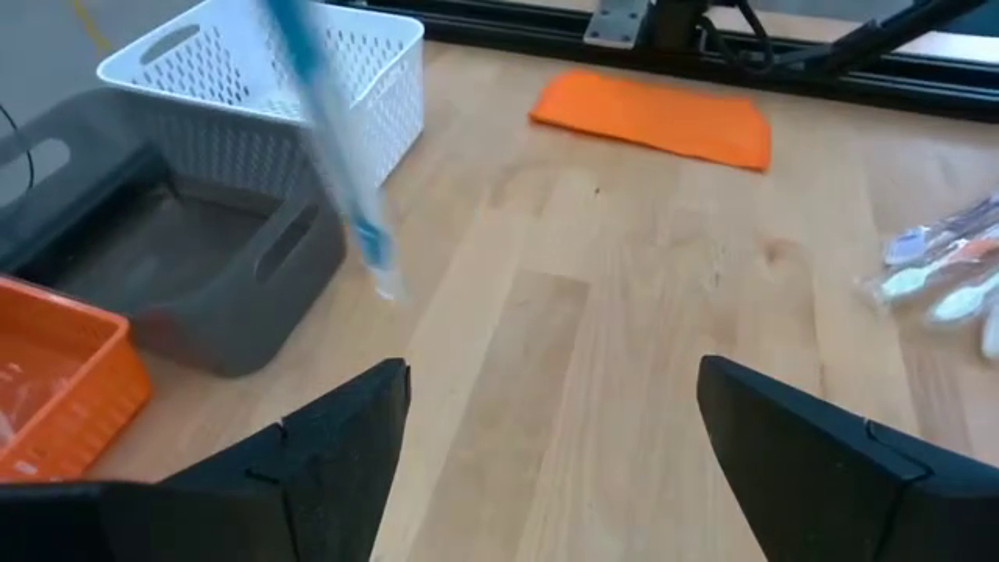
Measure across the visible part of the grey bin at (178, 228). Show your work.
Real span ≈ 19.8 cm
Edge pixels: (13, 201), (338, 266)
Apparent span = √((338 - 13)² + (266 - 201)²) = 331 px
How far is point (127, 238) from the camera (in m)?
0.36
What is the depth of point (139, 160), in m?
0.37
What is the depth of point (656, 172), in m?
0.40
